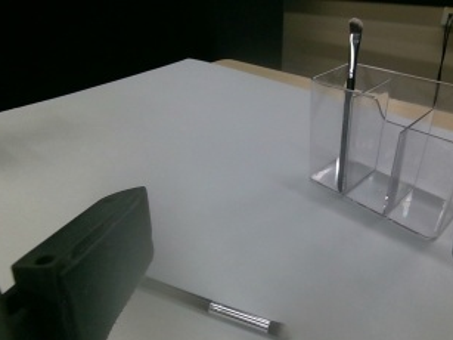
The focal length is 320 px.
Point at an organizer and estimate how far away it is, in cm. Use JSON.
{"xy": [397, 138], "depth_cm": 22.6}
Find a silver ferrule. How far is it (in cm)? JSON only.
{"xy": [229, 314], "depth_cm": 20.1}
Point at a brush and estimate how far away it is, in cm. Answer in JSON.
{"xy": [356, 25], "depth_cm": 28.4}
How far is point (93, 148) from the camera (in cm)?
38.6
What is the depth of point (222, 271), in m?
0.23
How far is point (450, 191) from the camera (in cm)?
21.7
